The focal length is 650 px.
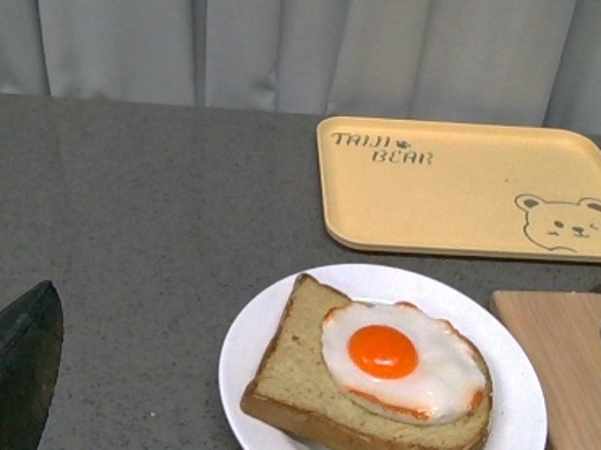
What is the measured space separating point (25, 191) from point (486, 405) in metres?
0.437

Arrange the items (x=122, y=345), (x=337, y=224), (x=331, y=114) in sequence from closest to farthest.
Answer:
(x=122, y=345)
(x=337, y=224)
(x=331, y=114)

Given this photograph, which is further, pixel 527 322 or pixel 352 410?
pixel 527 322

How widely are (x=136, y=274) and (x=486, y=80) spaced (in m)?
0.453

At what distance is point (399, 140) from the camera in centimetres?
72.4

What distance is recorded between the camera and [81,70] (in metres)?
0.738

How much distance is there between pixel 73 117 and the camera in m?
0.712

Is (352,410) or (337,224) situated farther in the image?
(337,224)

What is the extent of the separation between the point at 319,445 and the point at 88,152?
408mm

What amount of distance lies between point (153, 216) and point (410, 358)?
11.12 inches

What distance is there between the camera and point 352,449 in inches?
14.40

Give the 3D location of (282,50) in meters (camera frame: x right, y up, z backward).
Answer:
(-0.020, 0.196, -0.719)

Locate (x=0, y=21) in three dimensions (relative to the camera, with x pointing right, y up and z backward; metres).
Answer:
(-0.341, 0.231, -0.705)

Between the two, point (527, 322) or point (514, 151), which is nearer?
point (527, 322)

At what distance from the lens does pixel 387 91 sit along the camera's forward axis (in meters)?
0.731

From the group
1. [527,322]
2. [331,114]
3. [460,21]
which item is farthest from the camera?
[331,114]

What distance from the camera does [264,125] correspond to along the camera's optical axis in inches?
28.93

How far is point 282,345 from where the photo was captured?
15.28 inches

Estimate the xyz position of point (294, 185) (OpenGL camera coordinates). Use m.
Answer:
(-0.007, 0.039, -0.638)

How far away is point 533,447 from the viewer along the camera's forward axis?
1.254ft

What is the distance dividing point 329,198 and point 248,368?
246 mm

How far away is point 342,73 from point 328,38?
42mm

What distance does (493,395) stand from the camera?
414 millimetres
